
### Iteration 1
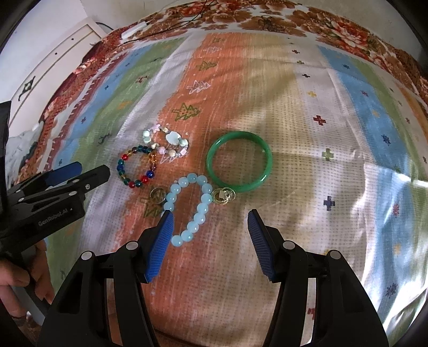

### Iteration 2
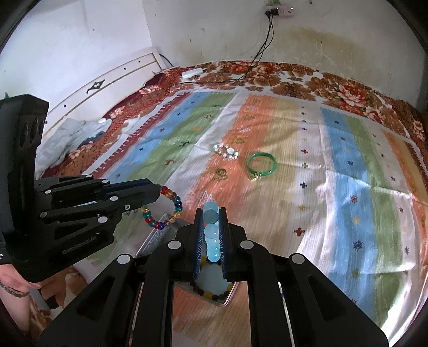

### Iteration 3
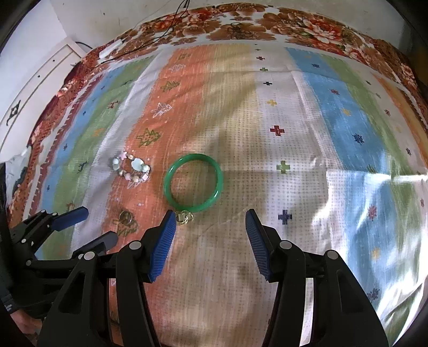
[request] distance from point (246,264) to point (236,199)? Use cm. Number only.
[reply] 7.0
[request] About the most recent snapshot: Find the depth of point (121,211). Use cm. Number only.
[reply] 18.9
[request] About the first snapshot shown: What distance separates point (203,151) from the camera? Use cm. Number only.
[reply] 19.0
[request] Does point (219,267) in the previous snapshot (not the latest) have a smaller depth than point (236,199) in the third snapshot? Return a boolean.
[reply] false
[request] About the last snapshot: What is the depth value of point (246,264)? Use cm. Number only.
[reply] 14.3
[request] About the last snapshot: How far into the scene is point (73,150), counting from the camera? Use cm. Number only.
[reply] 26.2
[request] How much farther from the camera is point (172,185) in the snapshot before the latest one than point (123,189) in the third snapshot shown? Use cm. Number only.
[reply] 16.0
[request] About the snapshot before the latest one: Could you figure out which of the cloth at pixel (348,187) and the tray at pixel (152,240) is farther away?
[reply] cloth
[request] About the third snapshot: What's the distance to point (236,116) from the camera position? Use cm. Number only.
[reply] 22.2
